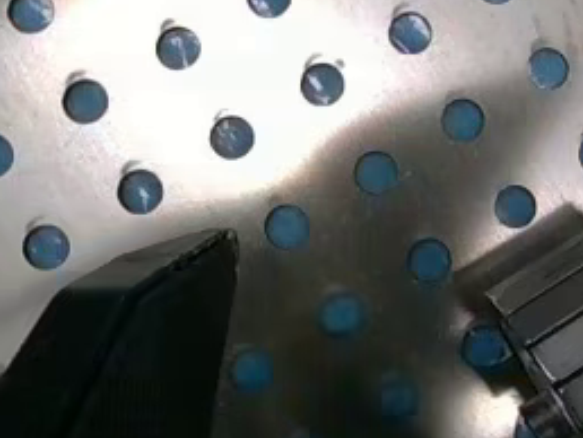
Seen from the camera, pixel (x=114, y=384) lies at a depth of 3in.
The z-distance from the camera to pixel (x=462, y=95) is 5in.
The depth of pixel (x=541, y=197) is 5in.
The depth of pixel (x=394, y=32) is 5in.
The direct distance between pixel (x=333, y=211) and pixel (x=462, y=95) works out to 1in.
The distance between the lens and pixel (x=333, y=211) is 5in.
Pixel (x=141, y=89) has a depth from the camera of 5in.
